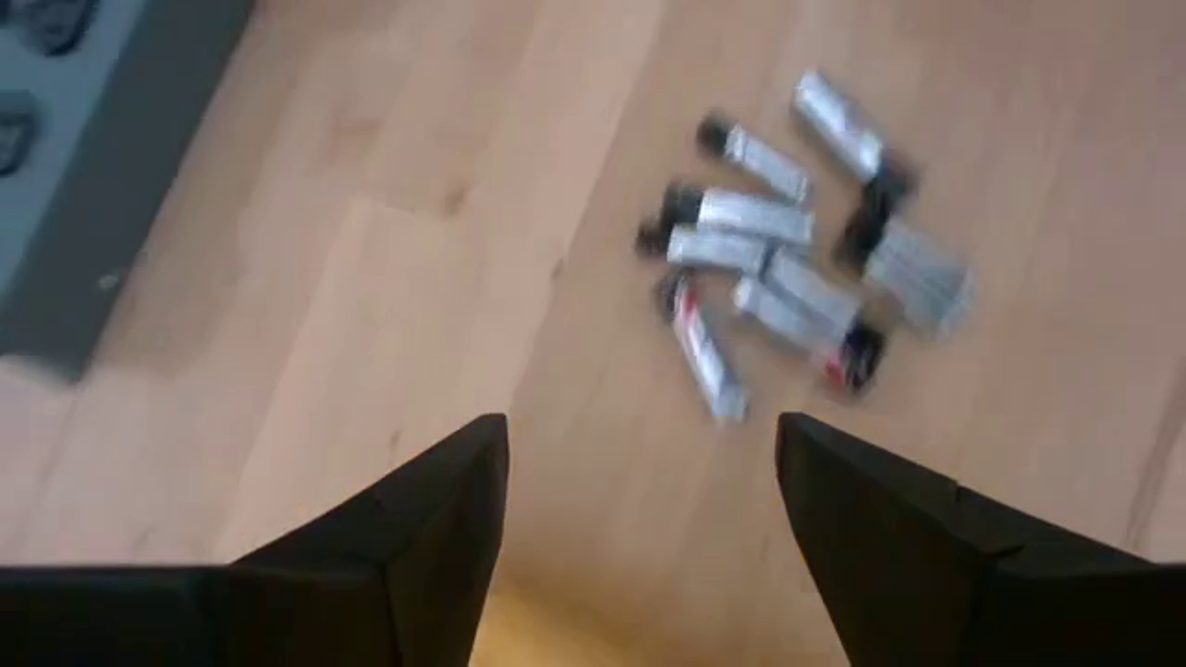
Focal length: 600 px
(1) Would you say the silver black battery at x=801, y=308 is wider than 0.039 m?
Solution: No
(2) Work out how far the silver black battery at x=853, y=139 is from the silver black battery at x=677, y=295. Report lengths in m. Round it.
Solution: 0.07 m
